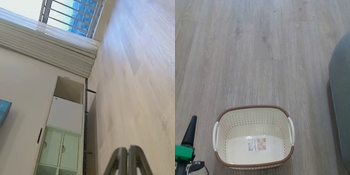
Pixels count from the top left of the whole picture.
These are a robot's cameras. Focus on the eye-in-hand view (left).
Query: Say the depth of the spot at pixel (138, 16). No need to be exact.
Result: 2.0 m.
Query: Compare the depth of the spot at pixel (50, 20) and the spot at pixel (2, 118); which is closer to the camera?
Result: The spot at pixel (2, 118), I think.
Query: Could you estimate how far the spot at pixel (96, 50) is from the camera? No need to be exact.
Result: Maybe 3.7 m.
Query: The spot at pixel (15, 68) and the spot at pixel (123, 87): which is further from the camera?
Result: The spot at pixel (15, 68), I'd say.
